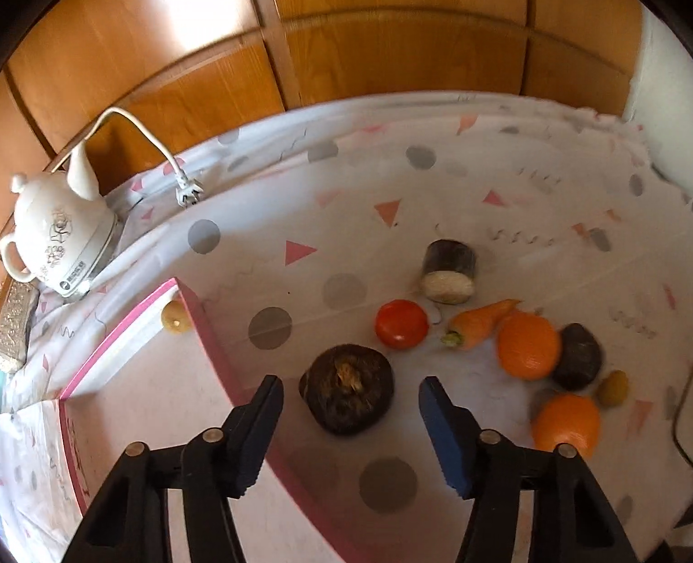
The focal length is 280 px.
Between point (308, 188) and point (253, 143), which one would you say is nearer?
point (308, 188)

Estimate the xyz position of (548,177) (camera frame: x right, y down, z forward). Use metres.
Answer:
(0.228, -0.125, 0.241)

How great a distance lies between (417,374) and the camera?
0.485 feet

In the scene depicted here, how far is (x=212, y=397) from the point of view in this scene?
150mm

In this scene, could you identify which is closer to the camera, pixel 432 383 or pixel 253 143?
pixel 432 383

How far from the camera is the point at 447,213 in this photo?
8.60 inches

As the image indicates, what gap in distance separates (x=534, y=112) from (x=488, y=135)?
0.205 m

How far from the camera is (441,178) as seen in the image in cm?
24.5

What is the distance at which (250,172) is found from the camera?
0.945ft

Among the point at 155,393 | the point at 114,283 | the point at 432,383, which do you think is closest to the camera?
the point at 432,383

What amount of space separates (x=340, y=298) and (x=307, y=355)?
1.73 inches

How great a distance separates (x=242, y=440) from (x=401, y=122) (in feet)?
0.955

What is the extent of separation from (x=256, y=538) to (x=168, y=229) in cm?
25.0

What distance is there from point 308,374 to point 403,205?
0.523 feet

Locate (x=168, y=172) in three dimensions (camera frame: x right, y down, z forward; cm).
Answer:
(-24.2, -15.5, 30.7)

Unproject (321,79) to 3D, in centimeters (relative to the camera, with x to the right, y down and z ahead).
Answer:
(-3.3, -26.8, 29.8)

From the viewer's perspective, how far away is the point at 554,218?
0.674ft

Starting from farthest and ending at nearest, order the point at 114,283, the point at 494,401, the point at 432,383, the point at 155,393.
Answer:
1. the point at 114,283
2. the point at 155,393
3. the point at 494,401
4. the point at 432,383

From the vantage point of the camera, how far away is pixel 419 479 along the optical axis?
114 mm

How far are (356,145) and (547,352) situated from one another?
23.6 centimetres

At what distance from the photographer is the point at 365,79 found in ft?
1.004

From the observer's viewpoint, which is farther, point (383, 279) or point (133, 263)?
point (133, 263)

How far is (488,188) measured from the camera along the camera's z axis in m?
0.234
